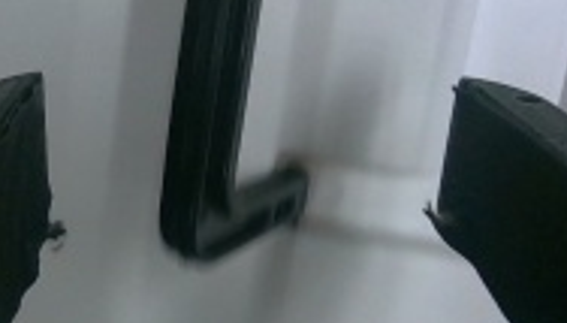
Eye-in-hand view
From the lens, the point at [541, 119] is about 93 millimeters away.
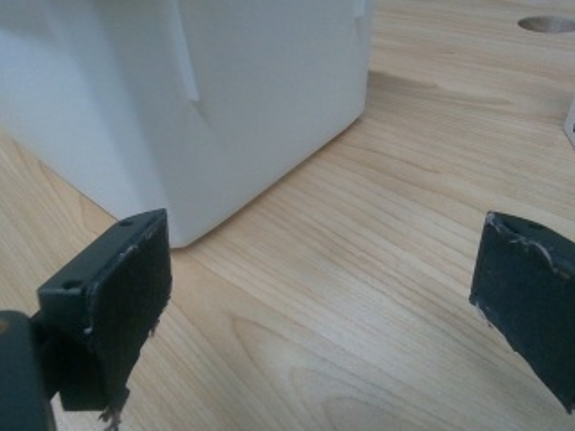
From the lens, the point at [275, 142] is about 187 millimeters away.
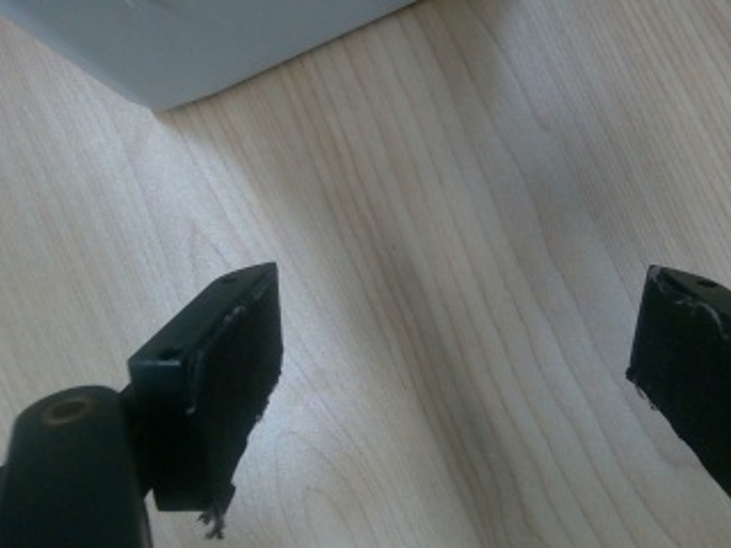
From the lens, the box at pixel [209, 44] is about 146 millimeters away.
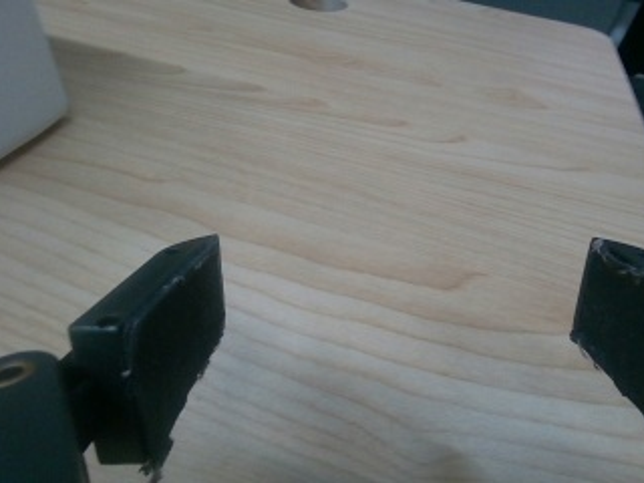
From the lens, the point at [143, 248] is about 163 millimeters away.
